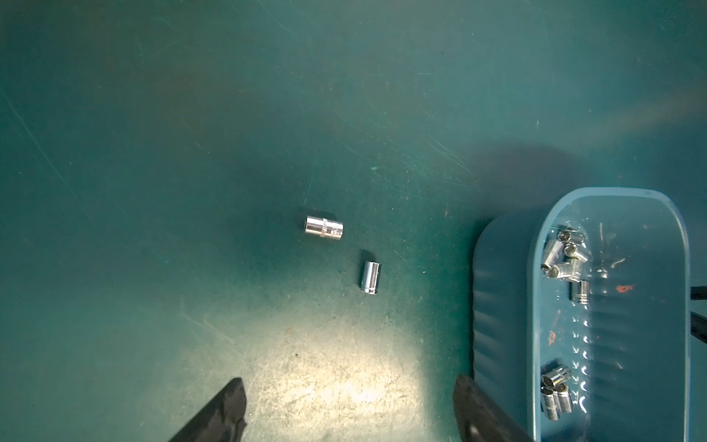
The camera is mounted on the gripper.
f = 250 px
Q: Where's the storage box seen at <502, 305> relative to the claw, left or right?
A: Right.
Q: Where along the depth axis is the storage box seen at <502, 305>, counting from the camera?
A: Around 16.7 centimetres.
